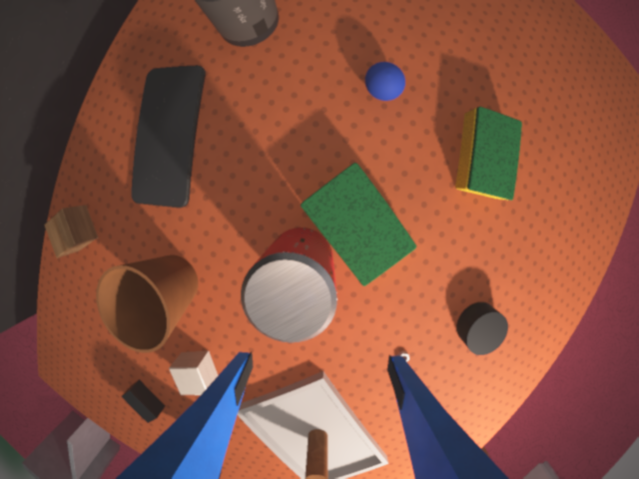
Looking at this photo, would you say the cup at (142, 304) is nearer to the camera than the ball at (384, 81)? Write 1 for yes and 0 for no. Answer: 0
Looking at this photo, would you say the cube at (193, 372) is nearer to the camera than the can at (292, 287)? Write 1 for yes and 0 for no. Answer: 0
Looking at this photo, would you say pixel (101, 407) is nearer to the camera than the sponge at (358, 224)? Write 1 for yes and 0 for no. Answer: 0
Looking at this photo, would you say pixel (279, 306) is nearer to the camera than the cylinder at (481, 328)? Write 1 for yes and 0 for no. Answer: 1
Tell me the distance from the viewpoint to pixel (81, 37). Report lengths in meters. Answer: That's 0.317 meters.
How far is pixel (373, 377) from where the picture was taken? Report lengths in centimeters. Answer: Estimated at 34.2 centimeters.
